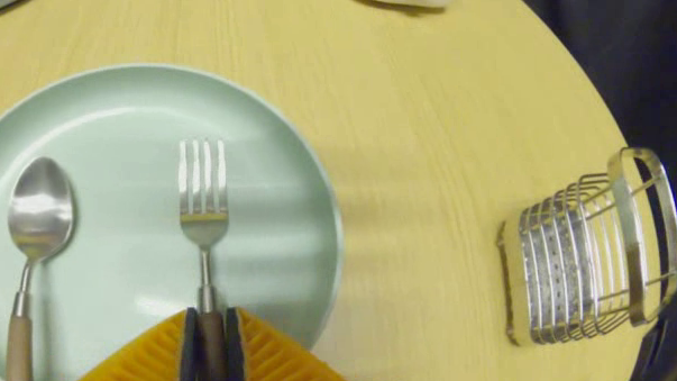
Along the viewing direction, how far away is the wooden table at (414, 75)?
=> 27.5 cm
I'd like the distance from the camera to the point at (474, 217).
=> 22.4 cm
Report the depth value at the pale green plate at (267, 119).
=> 18.5 cm
